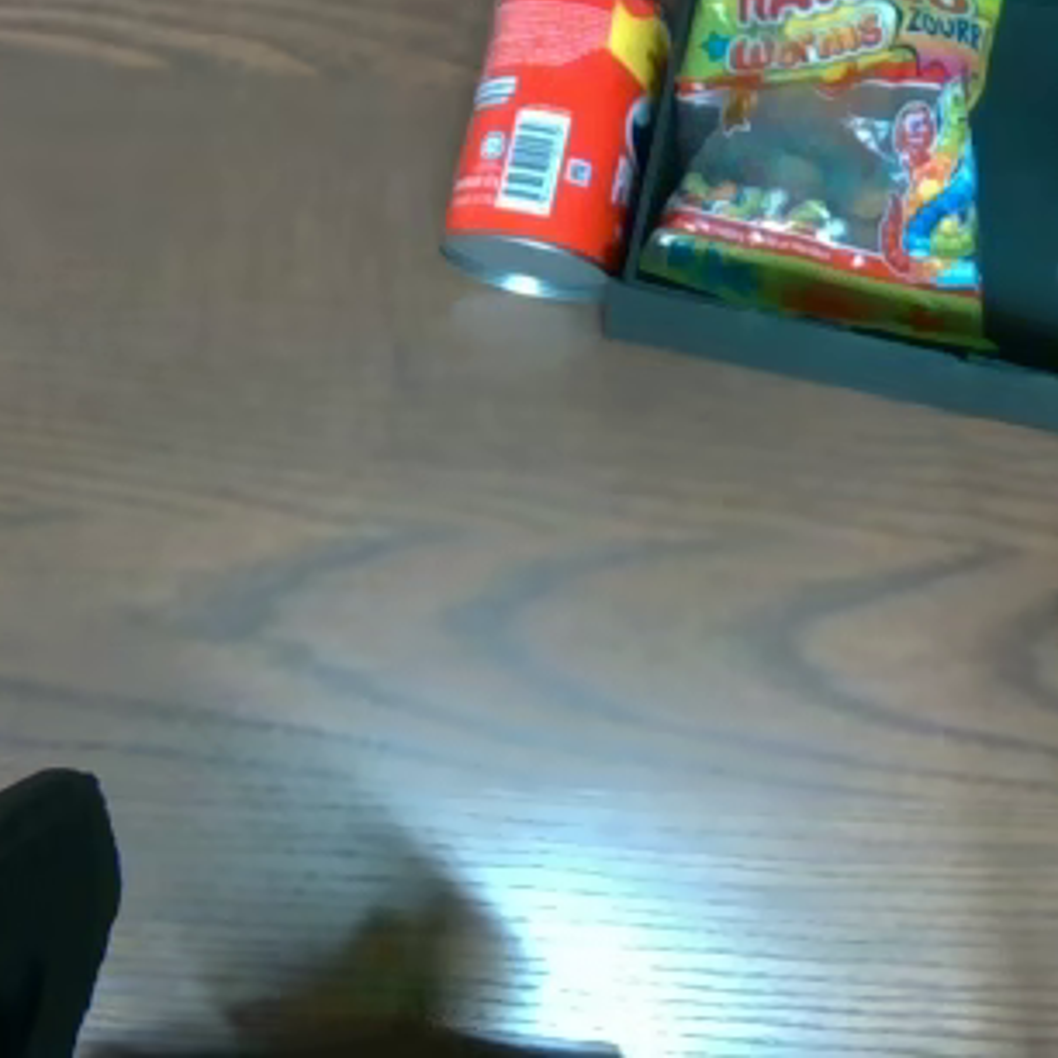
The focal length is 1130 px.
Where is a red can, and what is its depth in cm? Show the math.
Location: (579, 36)
Edge pixels: (474, 114), (639, 152)
Size in the image = √((639 - 474)² + (152 - 114)²) = 169 px
Real size ≈ 6.1 cm
Distance from the camera = focal length × real size / size in the image = 1130 × 6.1 / 169 = 40.8 cm
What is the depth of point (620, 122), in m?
0.399
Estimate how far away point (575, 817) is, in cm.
42.5
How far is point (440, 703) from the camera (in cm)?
42.9
